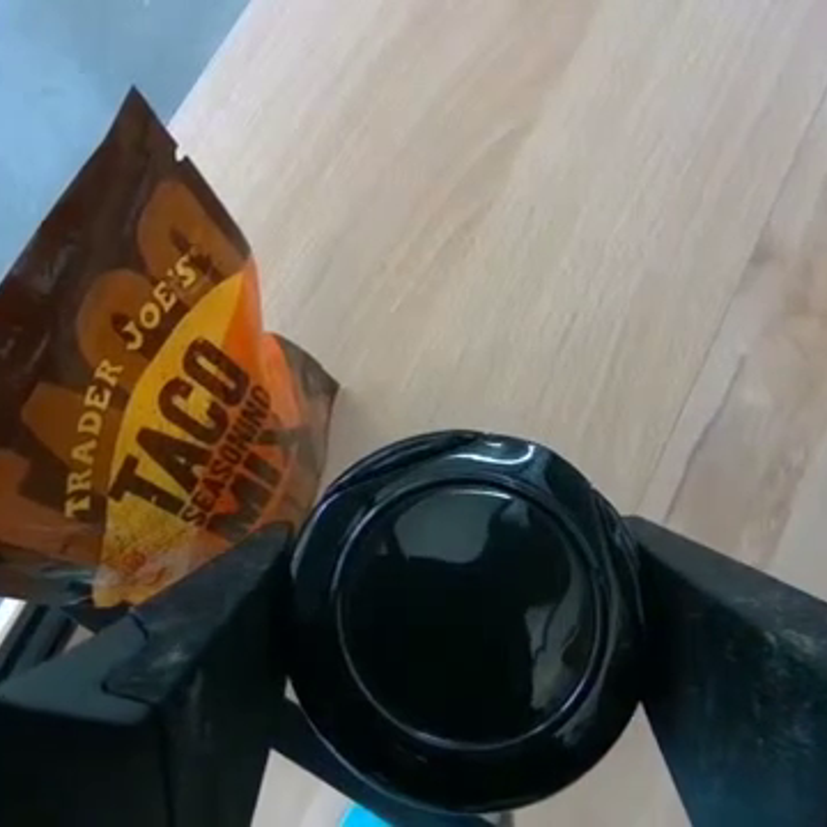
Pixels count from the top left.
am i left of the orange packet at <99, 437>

nope

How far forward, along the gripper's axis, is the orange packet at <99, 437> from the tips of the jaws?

20 mm forward.

